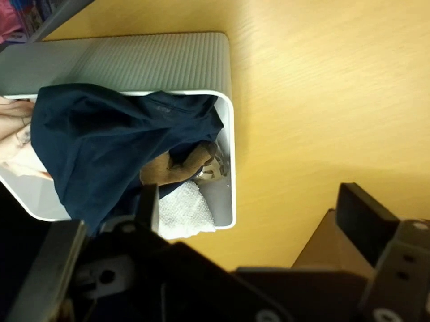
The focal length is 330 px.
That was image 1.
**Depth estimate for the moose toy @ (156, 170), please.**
46.6 cm

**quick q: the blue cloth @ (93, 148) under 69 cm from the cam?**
yes

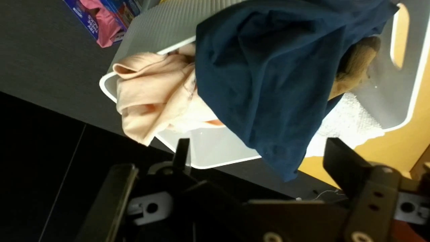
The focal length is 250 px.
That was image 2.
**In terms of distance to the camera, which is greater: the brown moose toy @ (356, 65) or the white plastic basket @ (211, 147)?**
the white plastic basket

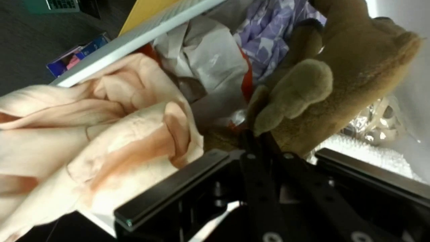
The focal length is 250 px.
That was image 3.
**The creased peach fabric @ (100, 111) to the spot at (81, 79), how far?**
2.4 cm

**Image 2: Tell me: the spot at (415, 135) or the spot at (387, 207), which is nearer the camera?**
the spot at (387, 207)

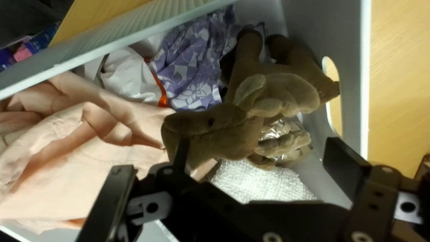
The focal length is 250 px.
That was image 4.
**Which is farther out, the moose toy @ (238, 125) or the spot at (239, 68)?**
the spot at (239, 68)

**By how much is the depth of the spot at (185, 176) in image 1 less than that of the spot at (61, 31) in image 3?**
58.8 cm

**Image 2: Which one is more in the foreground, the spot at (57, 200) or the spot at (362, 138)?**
the spot at (362, 138)

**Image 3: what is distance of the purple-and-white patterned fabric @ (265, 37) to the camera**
23.4 cm

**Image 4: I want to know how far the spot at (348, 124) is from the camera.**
23.2 cm

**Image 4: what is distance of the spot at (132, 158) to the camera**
21.6 cm

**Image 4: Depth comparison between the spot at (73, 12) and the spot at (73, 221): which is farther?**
the spot at (73, 12)

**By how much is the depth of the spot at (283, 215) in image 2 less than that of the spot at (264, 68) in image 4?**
13.0 cm

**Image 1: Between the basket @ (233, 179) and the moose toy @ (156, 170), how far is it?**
11.1 cm

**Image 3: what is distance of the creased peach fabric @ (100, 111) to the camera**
17.3 cm

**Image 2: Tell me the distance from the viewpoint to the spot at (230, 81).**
24.7 cm

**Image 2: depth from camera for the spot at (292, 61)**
23.8 cm

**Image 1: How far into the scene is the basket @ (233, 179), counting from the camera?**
47.5 cm

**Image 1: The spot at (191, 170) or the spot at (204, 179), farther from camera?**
the spot at (204, 179)

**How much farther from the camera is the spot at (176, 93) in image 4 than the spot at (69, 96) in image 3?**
9.0 cm

